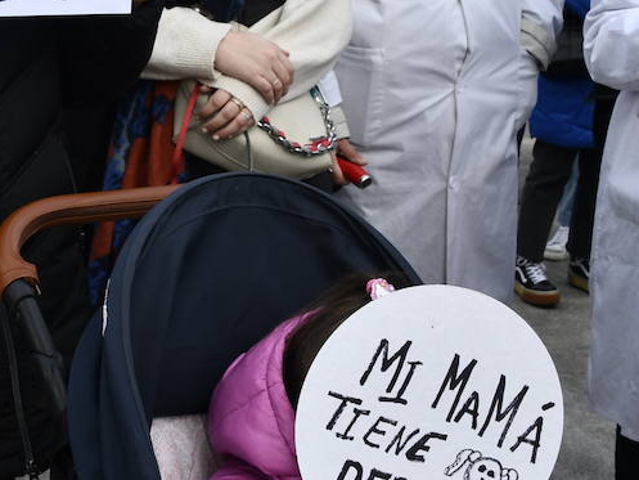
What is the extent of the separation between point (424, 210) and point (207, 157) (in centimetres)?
76

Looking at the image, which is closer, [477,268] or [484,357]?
[484,357]

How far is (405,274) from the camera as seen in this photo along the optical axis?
1.90 meters

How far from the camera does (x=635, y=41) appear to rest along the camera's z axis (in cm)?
285

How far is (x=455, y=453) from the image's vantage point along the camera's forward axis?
5.22 feet

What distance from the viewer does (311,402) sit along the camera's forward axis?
4.97 feet

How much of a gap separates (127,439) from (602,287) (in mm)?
1914

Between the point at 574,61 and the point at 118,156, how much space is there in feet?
10.1

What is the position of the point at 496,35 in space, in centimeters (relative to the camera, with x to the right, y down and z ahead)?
(45, -52, 318)

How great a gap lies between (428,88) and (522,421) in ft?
5.24

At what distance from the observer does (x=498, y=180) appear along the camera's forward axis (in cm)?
325

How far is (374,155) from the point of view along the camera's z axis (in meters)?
3.13

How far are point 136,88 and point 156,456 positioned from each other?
3.38 ft

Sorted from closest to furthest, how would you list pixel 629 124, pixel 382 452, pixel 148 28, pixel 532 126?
pixel 382 452 < pixel 148 28 < pixel 629 124 < pixel 532 126

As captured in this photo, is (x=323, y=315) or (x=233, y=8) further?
(x=233, y=8)

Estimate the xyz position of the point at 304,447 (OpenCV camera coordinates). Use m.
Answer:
(-0.02, 0.25, 1.52)

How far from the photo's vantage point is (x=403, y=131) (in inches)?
122

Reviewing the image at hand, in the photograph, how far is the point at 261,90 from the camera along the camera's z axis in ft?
8.18

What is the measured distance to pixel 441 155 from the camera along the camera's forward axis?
3.14m

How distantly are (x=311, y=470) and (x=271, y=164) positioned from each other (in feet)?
3.85

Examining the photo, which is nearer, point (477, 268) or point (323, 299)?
point (323, 299)

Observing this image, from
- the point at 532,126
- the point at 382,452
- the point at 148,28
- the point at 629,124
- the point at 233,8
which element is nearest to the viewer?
the point at 382,452

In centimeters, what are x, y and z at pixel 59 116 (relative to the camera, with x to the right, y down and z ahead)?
(-46, -22, 214)
